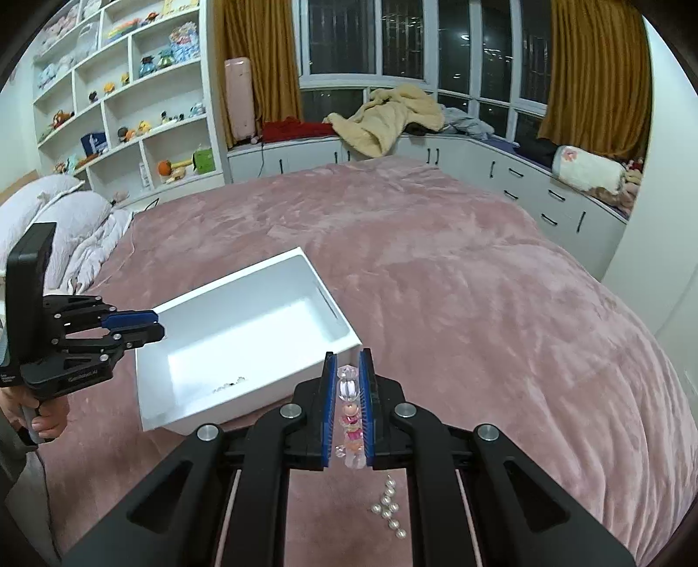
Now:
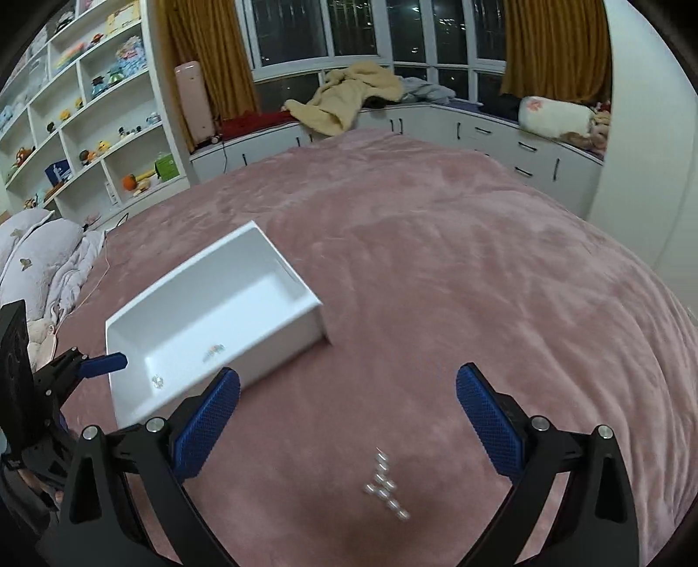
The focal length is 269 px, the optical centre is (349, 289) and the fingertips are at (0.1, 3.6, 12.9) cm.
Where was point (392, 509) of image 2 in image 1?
[392, 527]
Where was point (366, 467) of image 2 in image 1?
[375, 490]
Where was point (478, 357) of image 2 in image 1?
[486, 405]
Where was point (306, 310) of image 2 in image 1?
[346, 347]
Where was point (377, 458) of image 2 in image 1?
[387, 484]
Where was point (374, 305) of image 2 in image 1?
[399, 344]
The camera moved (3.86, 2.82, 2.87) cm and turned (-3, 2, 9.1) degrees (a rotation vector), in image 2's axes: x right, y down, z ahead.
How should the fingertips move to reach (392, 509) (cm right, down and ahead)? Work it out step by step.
Same point in image 1: (392, 527)
Lens distortion: too large to triangulate
Estimated depth ≈ 19.8 cm
Right of the camera ≈ 4.3 cm
Down from the camera ≈ 21.8 cm
From the fingertips = (right, down, depth) - fingertips = (4.3, 21.8, 19.8) - (0.1, 3.6, 12.9) = (4.2, 18.2, 6.9) cm
Between the fingers? no
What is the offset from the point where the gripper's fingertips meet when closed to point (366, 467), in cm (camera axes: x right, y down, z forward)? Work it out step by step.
Same point in image 1: (375, 490)
Lens distortion: too large to triangulate
Estimated depth ≈ 23.5 cm
Right of the camera ≈ 1.8 cm
Down from the camera ≈ 18.5 cm
From the fingertips = (right, down, depth) - fingertips = (1.8, 18.5, 23.5) - (0.1, 3.6, 12.9) = (1.7, 14.9, 10.6) cm
Between the fingers? no
